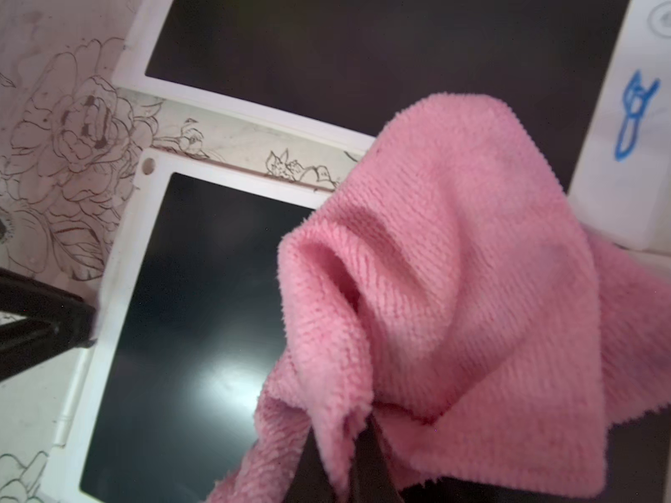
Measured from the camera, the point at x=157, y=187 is 14.7 centimetres away.
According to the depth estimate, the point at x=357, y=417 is 7.2 centimetres from the camera.
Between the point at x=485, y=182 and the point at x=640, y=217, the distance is 5.5 centimetres.
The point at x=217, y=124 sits 14.3 centimetres from the camera.
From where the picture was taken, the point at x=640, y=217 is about 9.6 centimetres away.
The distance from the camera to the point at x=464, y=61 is 11.6 centimetres.
